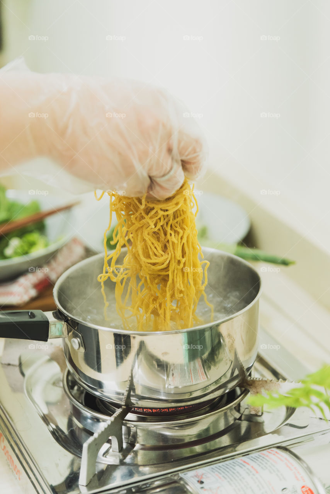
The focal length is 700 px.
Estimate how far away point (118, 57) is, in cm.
100.1
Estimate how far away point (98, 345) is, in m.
0.581
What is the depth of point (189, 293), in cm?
67.1
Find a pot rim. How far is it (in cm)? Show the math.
Position in the image: (157, 332)
Opposite edges: (57, 307), (259, 296)
Apparent size = sqrt((259 - 57)**2 + (307 - 296)**2) = 202 px
Physical size ~ 16.8 cm
Depth = focal length * physical size / apparent size = 700 * 16.8 / 202 = 58.2 cm
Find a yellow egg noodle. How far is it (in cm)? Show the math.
Position in the image: (156, 261)
Opposite edges: (152, 199), (159, 329)
Apparent size = sqrt((159 - 152)**2 + (329 - 199)**2) = 130 px
Physical size ~ 12.3 cm
Depth = focal length * physical size / apparent size = 700 * 12.3 / 130 = 66.2 cm
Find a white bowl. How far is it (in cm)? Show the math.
Position in the image: (208, 217)
Opposite edges: (74, 220), (248, 218)
Apparent size = sqrt((248 - 74)**2 + (220 - 218)**2) = 174 px
Physical size ~ 22.8 cm
Depth = focal length * physical size / apparent size = 700 * 22.8 / 174 = 91.7 cm
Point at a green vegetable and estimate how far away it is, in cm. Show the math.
Position in the image: (241, 250)
Opposite edges: (198, 236), (294, 263)
Apparent size = sqrt((294 - 198)**2 + (263 - 236)**2) = 100 px
Physical size ~ 12.4 cm
Depth = focal length * physical size / apparent size = 700 * 12.4 / 100 = 86.8 cm
